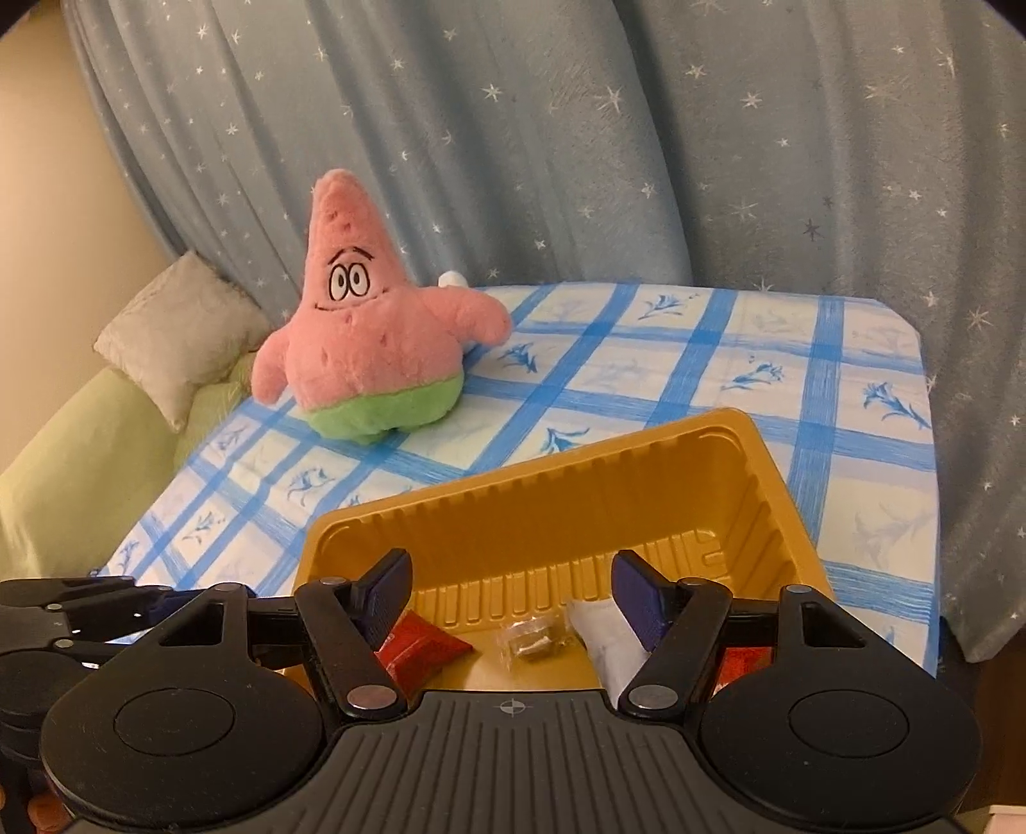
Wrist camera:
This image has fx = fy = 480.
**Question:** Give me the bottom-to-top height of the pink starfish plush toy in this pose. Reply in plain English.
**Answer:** It stands 22.4 centimeters high.

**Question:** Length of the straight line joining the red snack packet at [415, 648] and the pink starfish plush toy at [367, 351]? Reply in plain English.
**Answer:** The distance is about 23.0 centimeters.

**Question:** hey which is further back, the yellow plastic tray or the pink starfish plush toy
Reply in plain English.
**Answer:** The farther one is the pink starfish plush toy.

